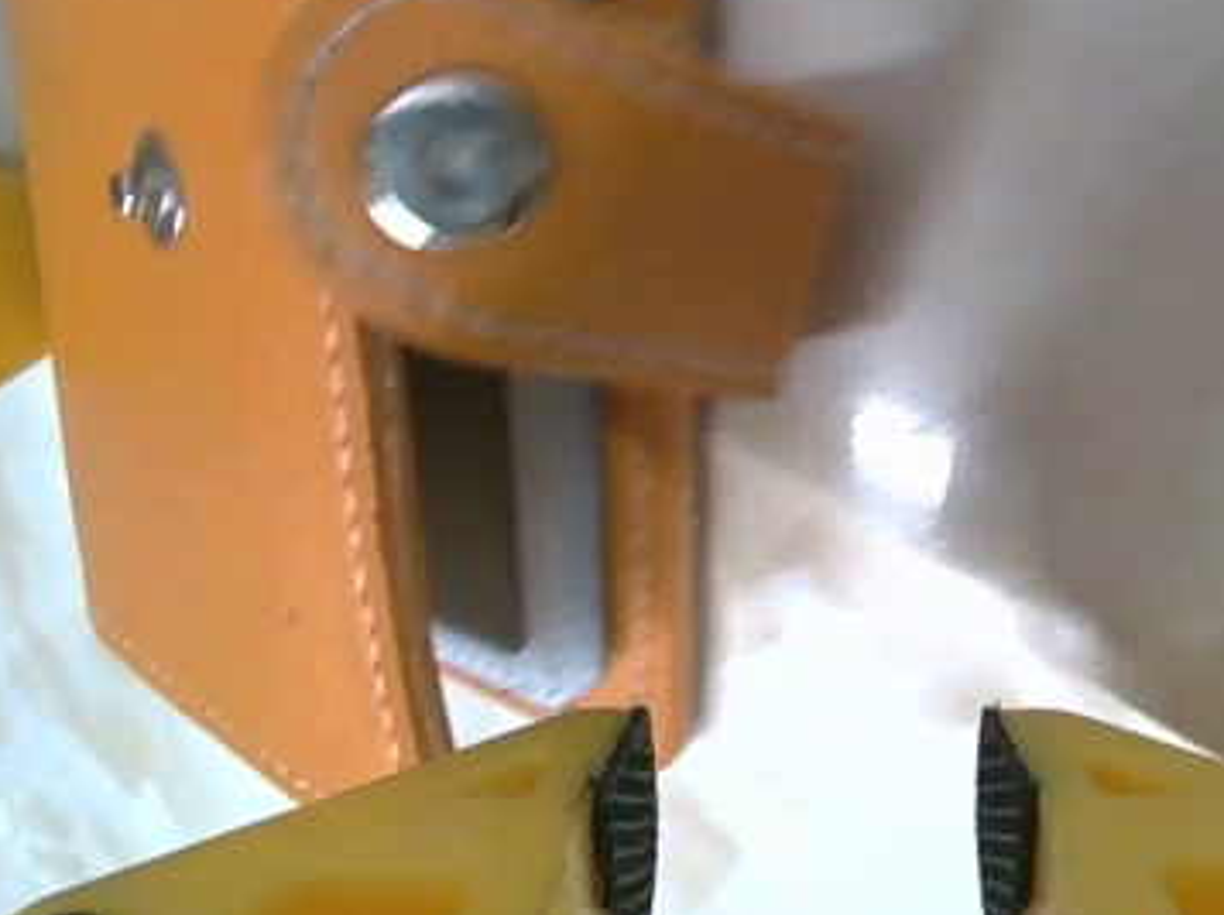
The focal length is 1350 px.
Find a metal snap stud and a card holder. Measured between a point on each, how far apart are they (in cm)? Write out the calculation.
Metal snap stud: pixel (454, 145), depth ≈ 7.9 cm
Card holder: pixel (279, 97), depth ≈ 7.9 cm
Gap in the image plane ≈ 1.1 cm
Depth gap = 7.9 - 7.9 = 0.0 cm
Distance = √(gap in the image plane² + depth gap²) = √(1.1² + 0.0²) = 1.1 cm
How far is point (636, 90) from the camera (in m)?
0.08
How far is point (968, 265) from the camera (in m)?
0.10
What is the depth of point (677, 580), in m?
0.12
